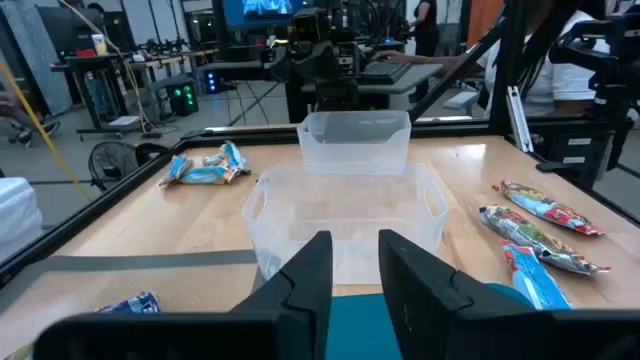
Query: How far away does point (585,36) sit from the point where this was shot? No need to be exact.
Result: 68 centimeters.
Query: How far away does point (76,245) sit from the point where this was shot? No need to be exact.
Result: 43 centimeters.
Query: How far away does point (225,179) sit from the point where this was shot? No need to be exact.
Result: 58 centimeters.
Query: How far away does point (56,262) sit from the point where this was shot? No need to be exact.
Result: 40 centimeters.
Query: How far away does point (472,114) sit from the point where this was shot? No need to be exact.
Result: 82 centimeters.
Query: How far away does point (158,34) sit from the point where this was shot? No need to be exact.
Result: 404 centimeters.
